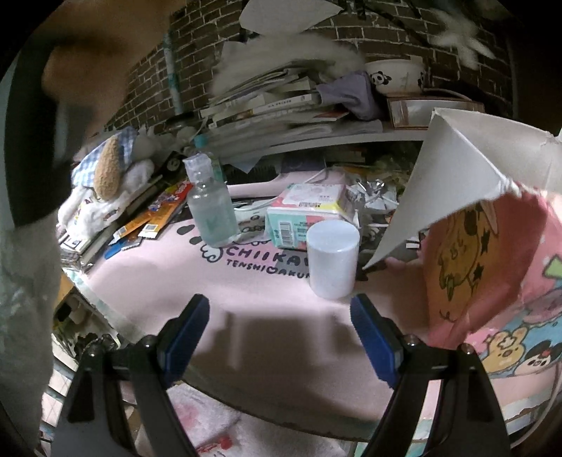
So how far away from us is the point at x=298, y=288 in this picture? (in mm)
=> The point at x=298, y=288 sits about 184 millimeters away.
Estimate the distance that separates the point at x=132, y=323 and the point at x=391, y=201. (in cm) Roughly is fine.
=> approx 34 centimeters
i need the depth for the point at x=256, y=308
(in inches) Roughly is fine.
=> Around 7 inches.
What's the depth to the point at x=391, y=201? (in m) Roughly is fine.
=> 0.26 meters.
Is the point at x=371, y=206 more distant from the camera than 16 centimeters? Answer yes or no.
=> yes
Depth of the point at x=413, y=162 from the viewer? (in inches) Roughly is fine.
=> 11 inches, roughly.
